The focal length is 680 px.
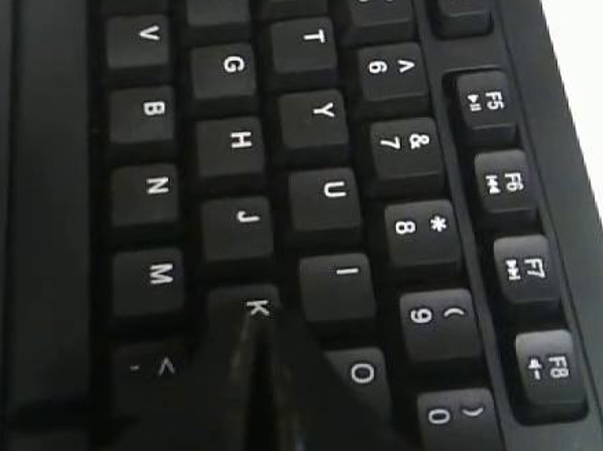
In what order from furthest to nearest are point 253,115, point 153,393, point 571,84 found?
point 571,84 → point 253,115 → point 153,393

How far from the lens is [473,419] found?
13.3 cm

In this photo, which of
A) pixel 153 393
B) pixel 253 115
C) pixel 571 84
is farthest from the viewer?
pixel 571 84

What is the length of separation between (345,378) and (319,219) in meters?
0.032

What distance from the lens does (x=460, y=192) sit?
0.484 ft

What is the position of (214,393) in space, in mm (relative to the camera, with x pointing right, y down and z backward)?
(-11, 21, -85)

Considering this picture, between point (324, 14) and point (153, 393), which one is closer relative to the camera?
point (153, 393)

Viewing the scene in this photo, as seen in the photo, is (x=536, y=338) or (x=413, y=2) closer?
(x=536, y=338)

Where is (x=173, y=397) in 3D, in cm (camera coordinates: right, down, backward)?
(-1.6, 2.1, -8.4)

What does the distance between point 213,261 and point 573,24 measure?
11.2 centimetres

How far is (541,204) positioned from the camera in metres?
0.147

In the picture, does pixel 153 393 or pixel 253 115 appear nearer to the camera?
pixel 153 393

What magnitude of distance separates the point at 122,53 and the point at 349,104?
2.09 inches

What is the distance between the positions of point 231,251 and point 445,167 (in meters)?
0.049

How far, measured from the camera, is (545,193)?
14.8 cm

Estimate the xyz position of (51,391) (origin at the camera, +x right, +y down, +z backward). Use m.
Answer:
(-0.048, 0.032, -0.130)

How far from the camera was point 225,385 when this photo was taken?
3.45 inches

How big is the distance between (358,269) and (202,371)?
0.181ft

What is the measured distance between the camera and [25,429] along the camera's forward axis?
0.422 feet

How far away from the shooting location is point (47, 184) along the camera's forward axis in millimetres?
143

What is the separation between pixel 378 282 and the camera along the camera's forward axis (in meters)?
0.141

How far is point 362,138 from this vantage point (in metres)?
0.149

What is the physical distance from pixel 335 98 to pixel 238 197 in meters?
0.032
